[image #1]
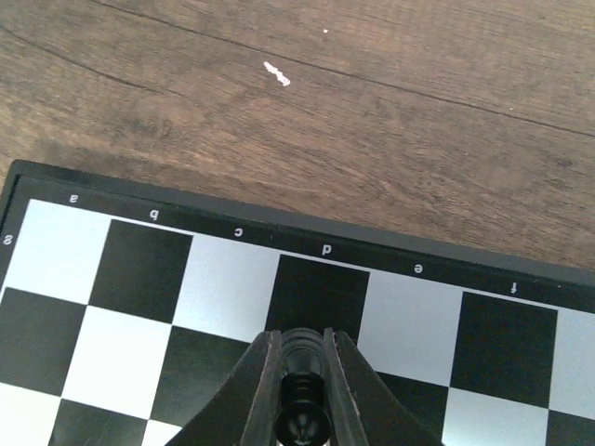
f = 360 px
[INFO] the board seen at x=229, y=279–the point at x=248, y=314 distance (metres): 0.014
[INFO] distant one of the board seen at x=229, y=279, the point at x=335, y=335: board seen at x=229, y=279
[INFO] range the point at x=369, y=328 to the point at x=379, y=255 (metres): 0.025
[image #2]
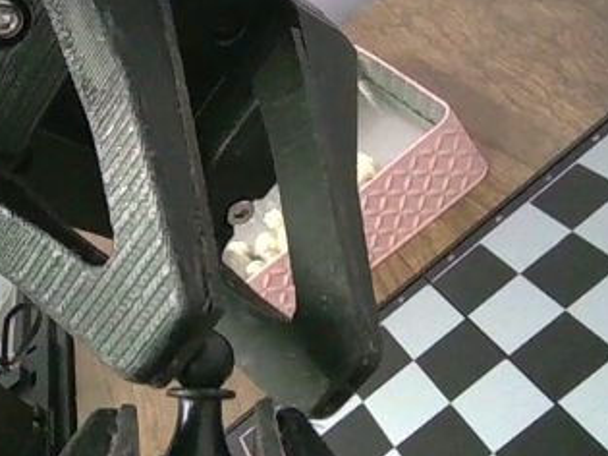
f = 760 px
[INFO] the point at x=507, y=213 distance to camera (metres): 0.408
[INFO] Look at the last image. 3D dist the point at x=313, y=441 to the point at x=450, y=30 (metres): 0.531
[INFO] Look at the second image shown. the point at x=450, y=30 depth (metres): 0.574
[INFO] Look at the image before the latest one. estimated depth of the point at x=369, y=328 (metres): 0.121
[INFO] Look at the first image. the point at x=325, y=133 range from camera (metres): 0.151
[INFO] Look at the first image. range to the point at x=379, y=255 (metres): 0.125
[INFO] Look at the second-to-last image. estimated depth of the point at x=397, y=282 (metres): 0.123
